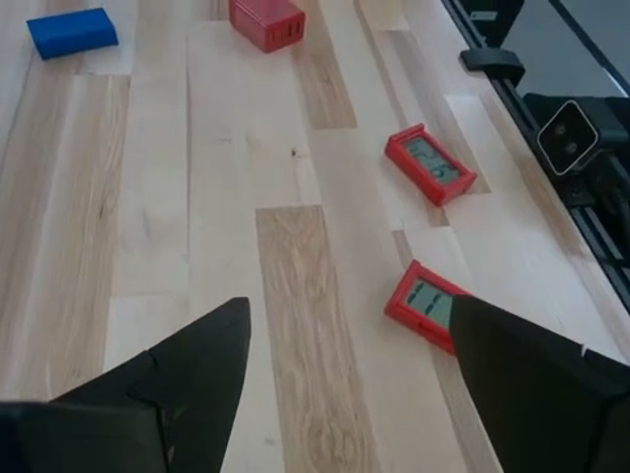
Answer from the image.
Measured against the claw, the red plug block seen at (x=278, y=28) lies left.
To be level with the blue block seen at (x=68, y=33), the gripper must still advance two hundred eighty-four millimetres.
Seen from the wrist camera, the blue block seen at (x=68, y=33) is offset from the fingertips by two hundred fifteen millimetres to the left.
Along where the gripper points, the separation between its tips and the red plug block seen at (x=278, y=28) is three hundred eighteen millimetres.
